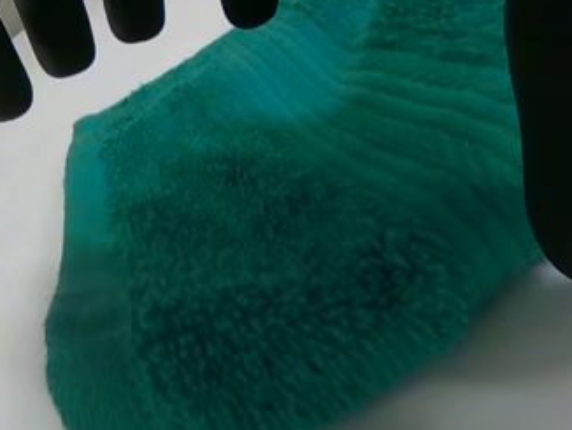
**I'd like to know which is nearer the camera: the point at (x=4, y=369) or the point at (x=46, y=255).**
The point at (x=4, y=369)

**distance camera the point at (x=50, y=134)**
About 331 mm

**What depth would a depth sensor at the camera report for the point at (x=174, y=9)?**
About 390 mm

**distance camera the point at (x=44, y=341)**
About 193 mm

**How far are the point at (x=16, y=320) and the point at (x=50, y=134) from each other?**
About 143 mm

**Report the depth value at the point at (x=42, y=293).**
About 215 mm

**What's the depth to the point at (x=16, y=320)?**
About 211 mm

